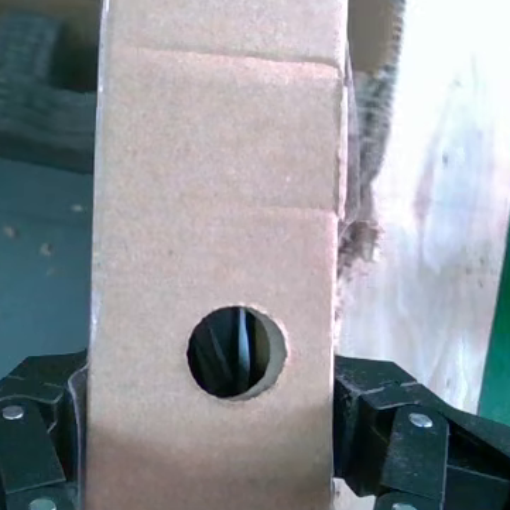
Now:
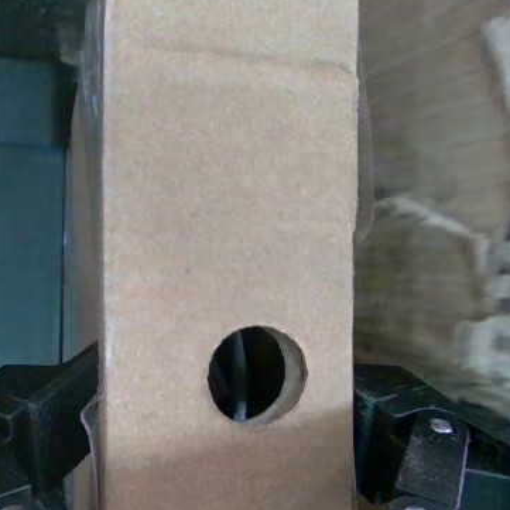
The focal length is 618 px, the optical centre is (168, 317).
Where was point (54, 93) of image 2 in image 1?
hidden
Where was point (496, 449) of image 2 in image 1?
on the gripper
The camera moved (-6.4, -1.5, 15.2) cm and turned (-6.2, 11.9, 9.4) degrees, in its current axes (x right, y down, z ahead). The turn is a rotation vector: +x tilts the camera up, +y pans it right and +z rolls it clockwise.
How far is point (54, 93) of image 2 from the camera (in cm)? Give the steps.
In image 1: hidden, so can't triangulate
Depth ≈ 30.2 cm
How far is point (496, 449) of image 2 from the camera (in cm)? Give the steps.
In image 1: it moves with the camera, so can't triangulate
Depth ≈ 10.7 cm
